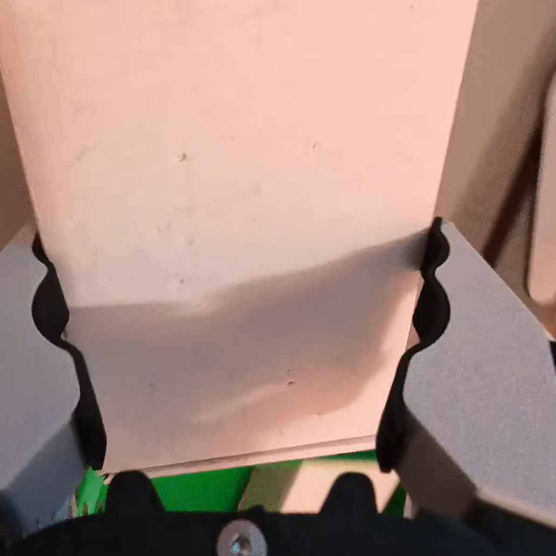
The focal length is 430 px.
Figure out the depth difference between the spot at pixel [376, 273] and the closer spot at pixel [247, 105] -> 33 mm
how far past the spot at pixel [442, 449] is the spot at pixel [233, 195], depth-wise -> 38 mm
What depth does the camera see the spot at pixel [269, 19] at? -> 88 mm
Report the depth value at the spot at pixel [532, 450]. -> 70 mm
In this picture, how far from the camera is the spot at pixel [96, 455]? -> 76 mm
How much distance lies between the spot at pixel [233, 195] and the spot at pixel [376, 273], point to point? -> 49 mm
